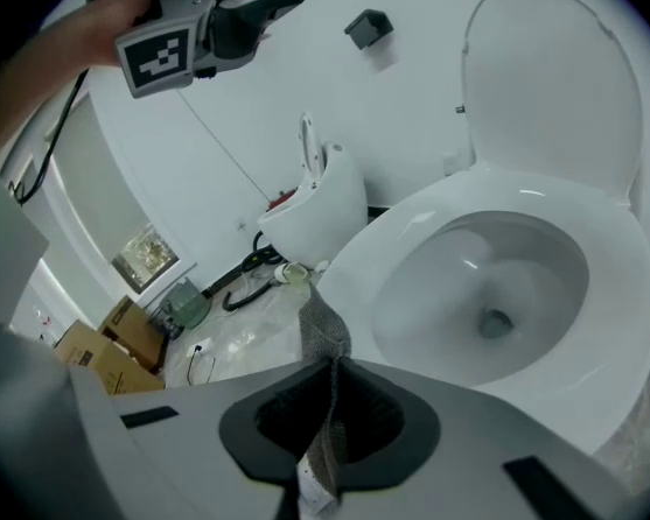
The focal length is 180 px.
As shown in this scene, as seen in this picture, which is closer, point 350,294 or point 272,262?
point 350,294

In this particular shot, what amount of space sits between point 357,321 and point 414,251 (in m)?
0.143

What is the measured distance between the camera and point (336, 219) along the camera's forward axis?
1002mm

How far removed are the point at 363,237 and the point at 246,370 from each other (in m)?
0.849

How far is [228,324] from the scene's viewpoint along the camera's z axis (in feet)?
3.604

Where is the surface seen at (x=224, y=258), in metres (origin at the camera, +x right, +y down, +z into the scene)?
(-0.970, -0.026, 1.603)

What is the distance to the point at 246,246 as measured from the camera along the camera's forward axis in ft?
5.444

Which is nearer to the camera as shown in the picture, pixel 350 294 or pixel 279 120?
pixel 350 294

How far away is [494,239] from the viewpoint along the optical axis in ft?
0.899

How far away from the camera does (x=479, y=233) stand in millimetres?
296

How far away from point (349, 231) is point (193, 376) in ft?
4.300

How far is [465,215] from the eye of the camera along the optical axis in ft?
0.809

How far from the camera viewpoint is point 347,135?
45.34 inches

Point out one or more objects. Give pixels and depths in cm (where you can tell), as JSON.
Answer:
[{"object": "grey cloth", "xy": [323, 331]}, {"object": "seat", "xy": [362, 264], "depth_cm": 22.6}]

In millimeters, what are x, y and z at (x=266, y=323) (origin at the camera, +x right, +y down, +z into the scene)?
(-336, 358, 951)

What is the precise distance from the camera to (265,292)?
4.008 ft

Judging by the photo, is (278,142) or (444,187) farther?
(278,142)

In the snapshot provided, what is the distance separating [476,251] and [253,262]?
5.203ft
